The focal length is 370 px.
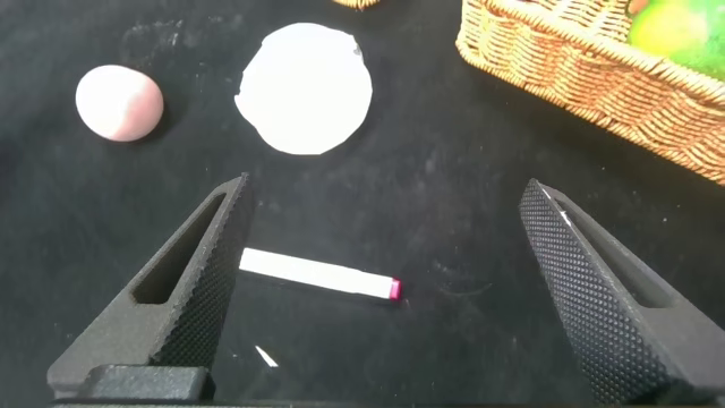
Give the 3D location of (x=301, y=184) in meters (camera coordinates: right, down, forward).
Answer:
(-0.046, -0.019, 0.292)

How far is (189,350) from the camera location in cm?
8.0

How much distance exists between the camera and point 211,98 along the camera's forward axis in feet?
1.116

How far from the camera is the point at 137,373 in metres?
0.063

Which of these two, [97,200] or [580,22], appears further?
[97,200]

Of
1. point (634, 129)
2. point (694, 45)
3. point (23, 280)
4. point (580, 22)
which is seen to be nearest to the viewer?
point (694, 45)

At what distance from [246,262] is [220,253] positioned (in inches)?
7.30

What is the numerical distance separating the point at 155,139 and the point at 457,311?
303 millimetres

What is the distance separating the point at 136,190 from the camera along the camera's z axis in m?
0.328

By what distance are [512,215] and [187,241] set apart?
0.212m

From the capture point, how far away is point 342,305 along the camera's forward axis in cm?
25.6

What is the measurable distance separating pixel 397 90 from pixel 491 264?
15.4cm

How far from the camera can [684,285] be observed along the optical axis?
0.699 feet

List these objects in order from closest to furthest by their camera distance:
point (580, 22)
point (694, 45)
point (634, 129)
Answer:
point (694, 45)
point (634, 129)
point (580, 22)

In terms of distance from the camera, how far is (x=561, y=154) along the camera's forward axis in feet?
0.826

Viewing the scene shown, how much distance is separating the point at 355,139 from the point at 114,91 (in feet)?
0.692

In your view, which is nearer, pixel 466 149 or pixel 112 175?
pixel 466 149

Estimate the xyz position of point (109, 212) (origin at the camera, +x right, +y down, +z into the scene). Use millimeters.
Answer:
(-226, 4, 328)

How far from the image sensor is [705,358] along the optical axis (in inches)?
2.58

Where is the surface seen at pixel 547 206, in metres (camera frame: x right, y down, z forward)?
(0.054, 0.000, 0.106)

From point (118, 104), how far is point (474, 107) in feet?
0.961

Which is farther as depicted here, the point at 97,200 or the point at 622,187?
the point at 97,200

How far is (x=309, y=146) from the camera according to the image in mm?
294
